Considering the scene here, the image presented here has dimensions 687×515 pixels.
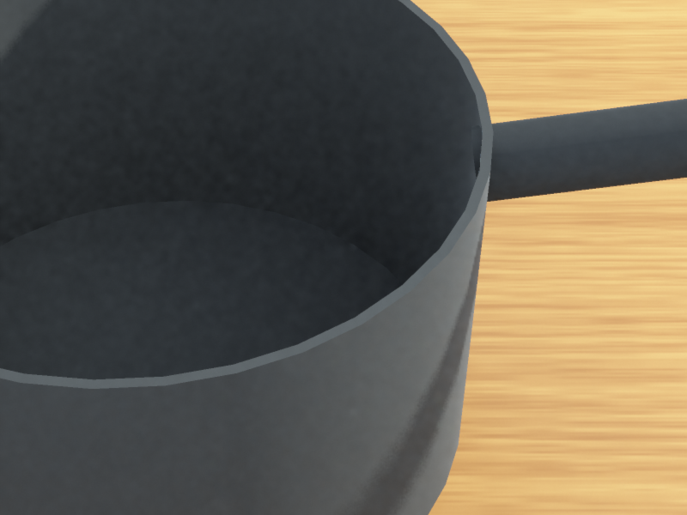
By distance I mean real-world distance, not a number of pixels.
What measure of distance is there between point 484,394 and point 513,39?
19.9 cm

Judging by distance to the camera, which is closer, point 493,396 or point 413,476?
point 413,476

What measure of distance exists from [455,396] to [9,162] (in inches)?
7.30

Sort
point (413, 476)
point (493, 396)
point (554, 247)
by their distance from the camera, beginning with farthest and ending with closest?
point (554, 247) → point (493, 396) → point (413, 476)

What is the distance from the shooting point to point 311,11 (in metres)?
0.559

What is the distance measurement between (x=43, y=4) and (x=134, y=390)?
0.194 metres

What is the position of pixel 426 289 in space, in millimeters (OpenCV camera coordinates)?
(21, 8, 444)

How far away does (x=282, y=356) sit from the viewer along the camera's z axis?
0.419 meters

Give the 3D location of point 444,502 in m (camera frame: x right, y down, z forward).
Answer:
(0.031, 0.076, 0.532)

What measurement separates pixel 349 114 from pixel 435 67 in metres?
0.058

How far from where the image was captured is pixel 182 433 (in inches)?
16.77

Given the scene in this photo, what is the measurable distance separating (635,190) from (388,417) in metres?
0.211

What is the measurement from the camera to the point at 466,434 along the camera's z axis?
1.812 ft

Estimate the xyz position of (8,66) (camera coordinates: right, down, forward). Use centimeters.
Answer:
(-11.1, -6.3, 56.9)

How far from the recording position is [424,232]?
1.863 ft

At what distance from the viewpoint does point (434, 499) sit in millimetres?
529

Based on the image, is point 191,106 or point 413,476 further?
point 191,106

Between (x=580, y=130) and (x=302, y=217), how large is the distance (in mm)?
164

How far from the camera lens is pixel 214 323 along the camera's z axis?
583mm

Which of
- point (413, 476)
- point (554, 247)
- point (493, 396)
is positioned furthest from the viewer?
point (554, 247)

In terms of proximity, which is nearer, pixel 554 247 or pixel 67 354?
pixel 67 354

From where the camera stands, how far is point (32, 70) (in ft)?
1.888

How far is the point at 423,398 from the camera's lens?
0.478 meters
